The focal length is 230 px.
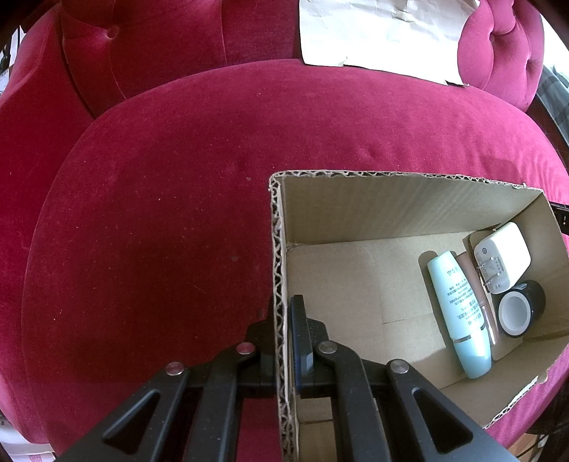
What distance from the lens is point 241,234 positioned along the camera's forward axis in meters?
0.148

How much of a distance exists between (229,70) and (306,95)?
0.131 metres

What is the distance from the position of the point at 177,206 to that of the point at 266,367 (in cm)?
13.5

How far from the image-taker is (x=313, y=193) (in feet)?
0.319

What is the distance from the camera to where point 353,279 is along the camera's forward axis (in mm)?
133

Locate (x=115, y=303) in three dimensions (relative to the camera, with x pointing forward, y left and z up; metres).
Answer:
(0.127, 0.122, -0.050)

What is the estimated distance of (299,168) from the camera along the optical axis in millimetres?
170

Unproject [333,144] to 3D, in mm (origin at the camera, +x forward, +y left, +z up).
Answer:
(181, -41, 73)

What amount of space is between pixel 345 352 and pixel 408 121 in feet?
0.756

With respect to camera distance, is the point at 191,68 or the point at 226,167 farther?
the point at 191,68

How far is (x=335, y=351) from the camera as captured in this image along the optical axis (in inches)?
2.84

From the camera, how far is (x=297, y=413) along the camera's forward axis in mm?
99

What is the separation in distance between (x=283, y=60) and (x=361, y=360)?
0.347 m

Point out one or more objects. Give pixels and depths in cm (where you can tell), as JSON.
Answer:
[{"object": "open cardboard box", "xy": [277, 247], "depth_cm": 7.4}, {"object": "black tape roll", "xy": [519, 312]}, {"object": "white plug adapter", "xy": [502, 262]}, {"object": "pale blue tube", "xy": [458, 307], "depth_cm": 10.2}]

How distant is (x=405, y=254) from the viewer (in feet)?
0.453

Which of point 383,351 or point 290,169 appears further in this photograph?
point 290,169

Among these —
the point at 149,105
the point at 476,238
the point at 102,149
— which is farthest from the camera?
the point at 149,105

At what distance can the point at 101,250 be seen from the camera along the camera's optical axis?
0.473ft
